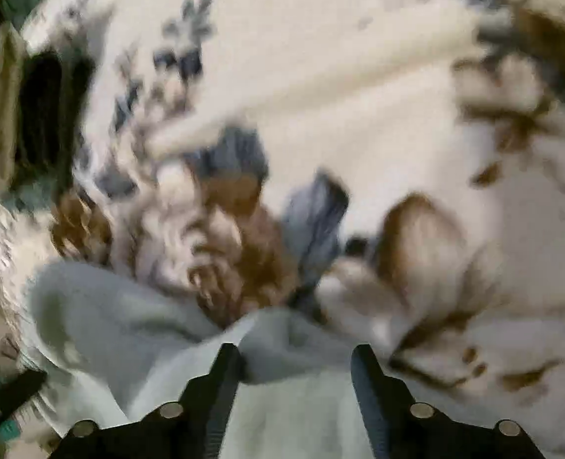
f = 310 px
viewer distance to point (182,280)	21.4 centimetres
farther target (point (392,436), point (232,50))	Point (232,50)
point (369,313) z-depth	15.6 centimetres
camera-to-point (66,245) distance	29.9 centimetres
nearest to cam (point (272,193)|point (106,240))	Point (272,193)
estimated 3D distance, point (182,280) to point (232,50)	17.5 centimetres
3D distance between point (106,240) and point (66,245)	9.8 centimetres
